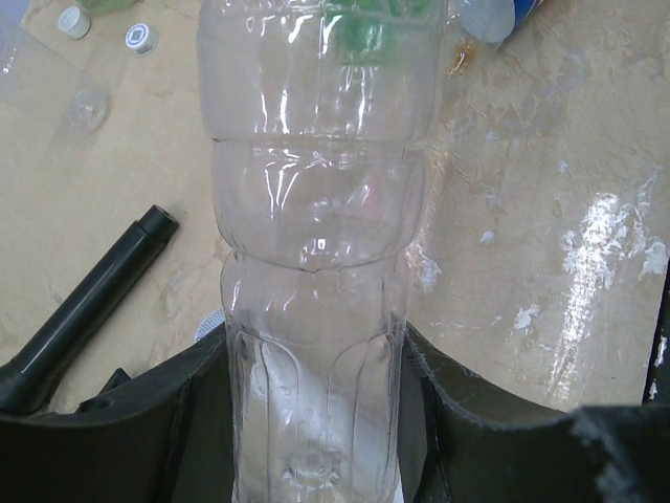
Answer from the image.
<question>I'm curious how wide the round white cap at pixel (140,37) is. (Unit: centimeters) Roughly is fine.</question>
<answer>3 centimetres wide.</answer>
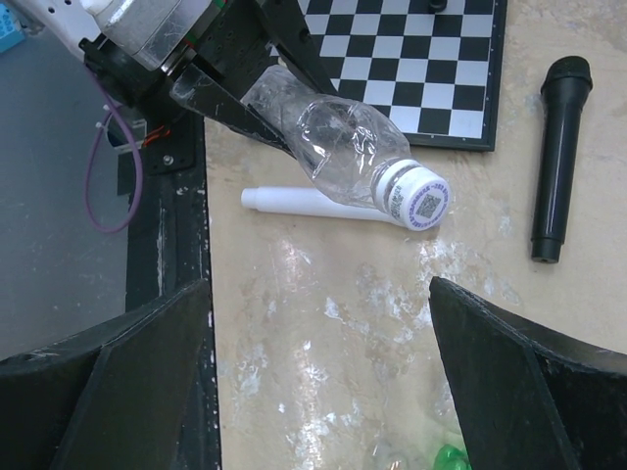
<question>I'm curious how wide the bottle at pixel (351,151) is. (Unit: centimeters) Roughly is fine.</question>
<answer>6 centimetres wide.</answer>
